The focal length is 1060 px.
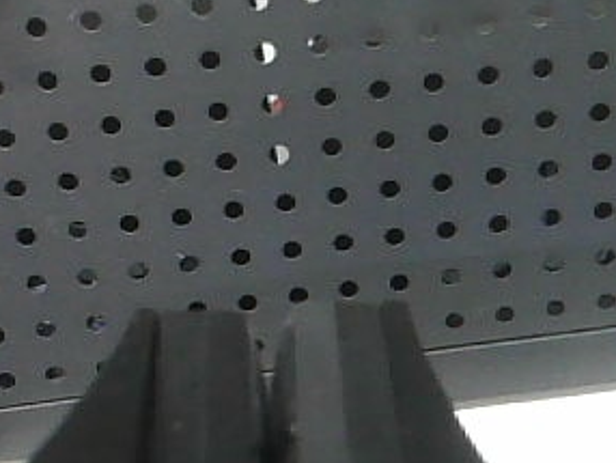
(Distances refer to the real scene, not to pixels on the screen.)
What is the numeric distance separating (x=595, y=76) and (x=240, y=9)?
10.5 centimetres

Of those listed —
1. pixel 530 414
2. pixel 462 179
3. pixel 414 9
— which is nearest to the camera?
pixel 414 9

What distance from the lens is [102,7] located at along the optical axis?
29.1 cm

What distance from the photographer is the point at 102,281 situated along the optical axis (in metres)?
0.33

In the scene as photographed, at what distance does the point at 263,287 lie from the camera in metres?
0.33

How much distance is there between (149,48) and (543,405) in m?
0.17

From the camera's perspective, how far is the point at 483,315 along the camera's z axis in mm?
339

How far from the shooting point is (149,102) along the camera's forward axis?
304 millimetres

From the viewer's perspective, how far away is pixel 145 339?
0.10 meters

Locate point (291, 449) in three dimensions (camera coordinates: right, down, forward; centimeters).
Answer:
(-0.1, 1.8, 9.1)

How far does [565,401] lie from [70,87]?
185 mm

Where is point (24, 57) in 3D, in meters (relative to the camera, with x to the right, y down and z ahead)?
(-0.080, -0.049, 0.296)

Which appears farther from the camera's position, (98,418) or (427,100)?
(427,100)

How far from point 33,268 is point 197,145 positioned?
0.06m

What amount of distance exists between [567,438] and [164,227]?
14.1cm

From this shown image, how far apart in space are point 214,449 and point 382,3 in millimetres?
224

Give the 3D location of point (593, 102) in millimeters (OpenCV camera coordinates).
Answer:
(83, -38, 312)

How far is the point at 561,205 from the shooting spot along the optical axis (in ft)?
1.07

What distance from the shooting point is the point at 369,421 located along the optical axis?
92mm

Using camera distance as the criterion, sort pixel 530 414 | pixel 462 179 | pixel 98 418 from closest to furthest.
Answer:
pixel 98 418 → pixel 462 179 → pixel 530 414

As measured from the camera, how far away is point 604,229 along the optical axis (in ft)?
1.08

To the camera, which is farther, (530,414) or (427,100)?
(530,414)

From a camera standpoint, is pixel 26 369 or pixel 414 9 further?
pixel 26 369
